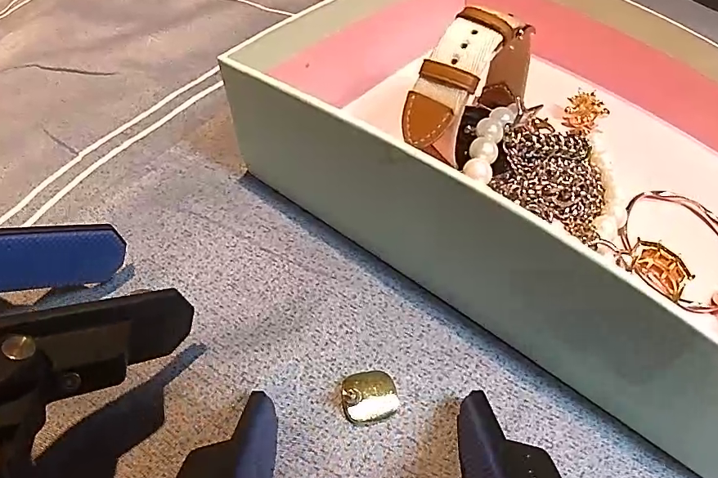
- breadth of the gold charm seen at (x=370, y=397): 0.6 inches
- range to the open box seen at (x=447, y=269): 5.2 inches
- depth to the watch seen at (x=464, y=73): 5.3 inches
